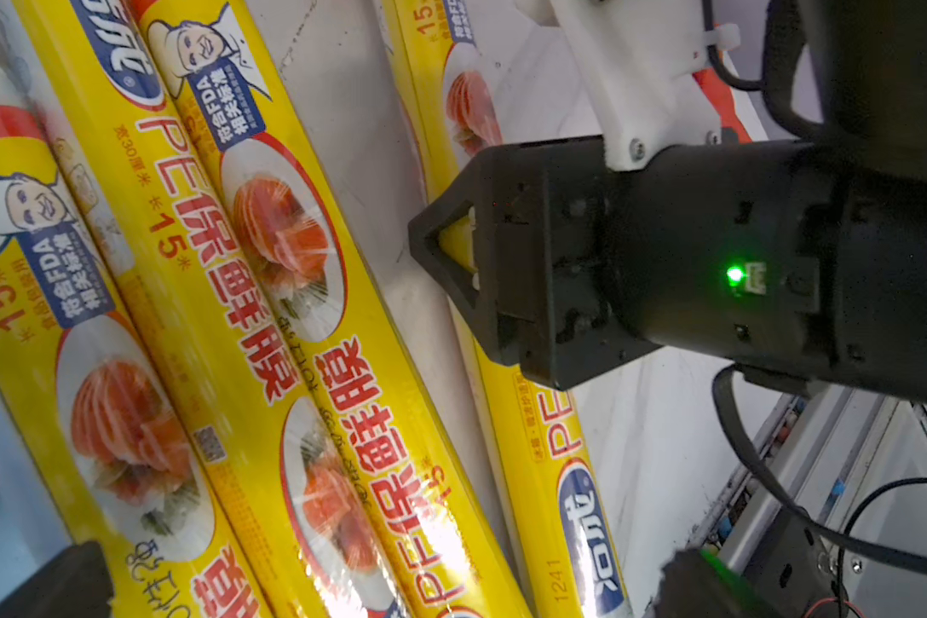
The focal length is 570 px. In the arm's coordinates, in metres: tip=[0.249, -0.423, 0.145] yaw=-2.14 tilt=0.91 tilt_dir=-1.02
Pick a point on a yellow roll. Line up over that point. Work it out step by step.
Yellow roll: at (187, 4)
Going straight down, the gripper lands at: (241, 525)
Offset right in the image ≈ -0.035 m
Offset up in the image ≈ 0.155 m
Image right, in the arm's axes = (cos(yaw), sin(yaw)) = (cos(-2.14), sin(-2.14)) = (-0.539, -0.842)
Image up, in the arm's axes = (-sin(yaw), cos(yaw)) = (0.842, -0.539)
Move = offset right * image right + offset up * image up = -0.035 * (-0.539, -0.842) + 0.155 * (0.842, -0.539) = (0.149, -0.054) m
Target = tip + move = (0.249, -0.423) + (0.149, -0.054) = (0.398, -0.477) m
Length of the move = sqrt(0.149^2 + (-0.054)^2) = 0.158 m
Lined up already (within 0.02 m)? 0.158 >= 0.02, so no
